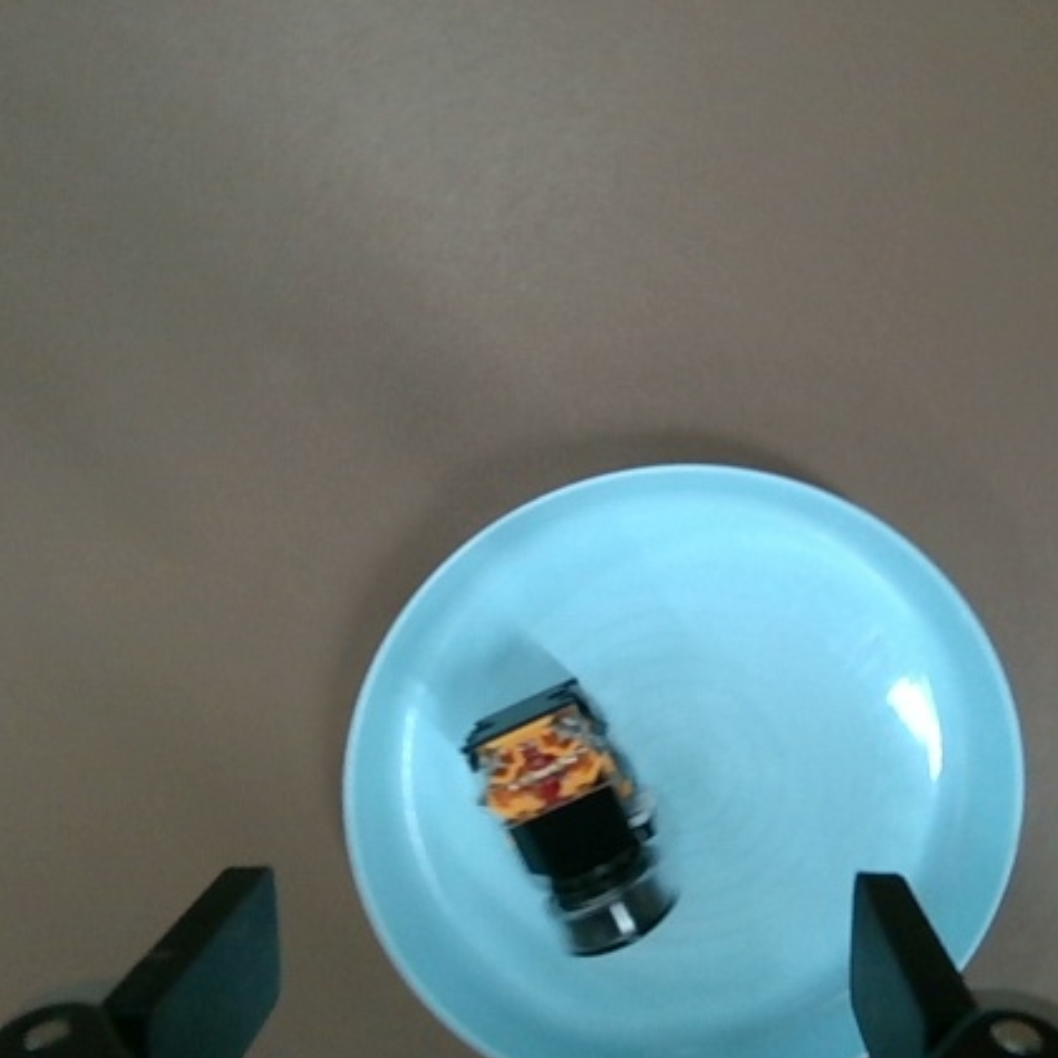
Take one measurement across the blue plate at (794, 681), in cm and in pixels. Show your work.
Physical size: about 18.4 cm
Opposite edges: (437, 1011), (924, 558)
Size in pixels = sqrt((924 - 437)^2 + (1011 - 558)^2) = 665 px
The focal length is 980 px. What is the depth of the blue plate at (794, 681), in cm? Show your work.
Distance from the camera = focal length * physical size / size in pixels = 980 * 18.4 / 665 = 27.1 cm
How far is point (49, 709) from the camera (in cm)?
27.8
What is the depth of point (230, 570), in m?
0.274
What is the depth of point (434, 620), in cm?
26.5
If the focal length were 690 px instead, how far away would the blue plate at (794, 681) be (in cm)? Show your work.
Distance from the camera = focal length * physical size / size in pixels = 690 * 18.4 / 665 = 19.1 cm
